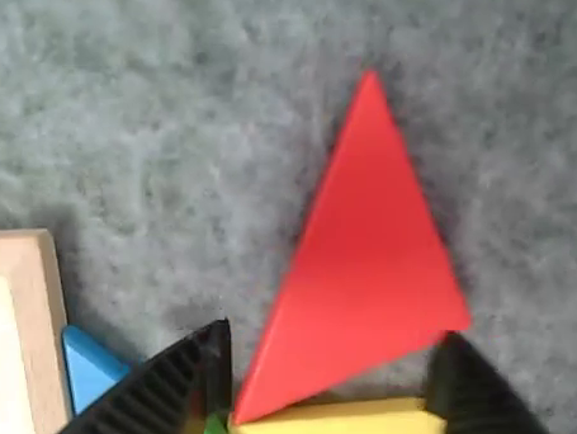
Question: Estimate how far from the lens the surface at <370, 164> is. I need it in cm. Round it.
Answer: 14cm, roughly.

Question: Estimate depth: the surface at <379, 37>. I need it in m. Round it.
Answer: 0.14m from the camera.

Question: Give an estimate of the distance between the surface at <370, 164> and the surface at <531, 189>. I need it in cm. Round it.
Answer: My estimate is 4cm.

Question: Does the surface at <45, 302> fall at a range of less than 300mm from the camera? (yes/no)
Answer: yes

